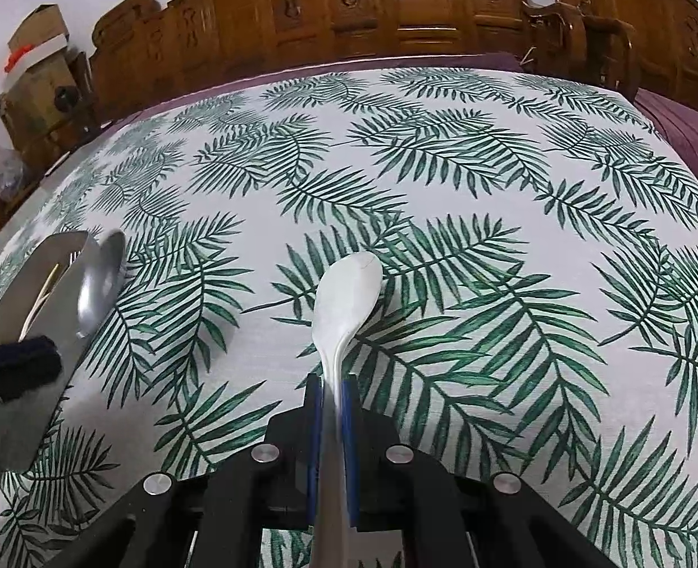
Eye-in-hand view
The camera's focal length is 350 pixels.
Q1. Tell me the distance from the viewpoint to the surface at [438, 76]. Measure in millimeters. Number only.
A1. 450

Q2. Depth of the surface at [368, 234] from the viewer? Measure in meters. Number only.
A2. 0.234

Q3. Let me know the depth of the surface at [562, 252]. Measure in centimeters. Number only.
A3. 19.5

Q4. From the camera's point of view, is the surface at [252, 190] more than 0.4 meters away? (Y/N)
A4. N.

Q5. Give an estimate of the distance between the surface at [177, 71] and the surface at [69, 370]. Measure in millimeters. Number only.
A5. 1554

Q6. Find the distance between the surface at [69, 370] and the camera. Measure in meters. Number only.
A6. 0.195

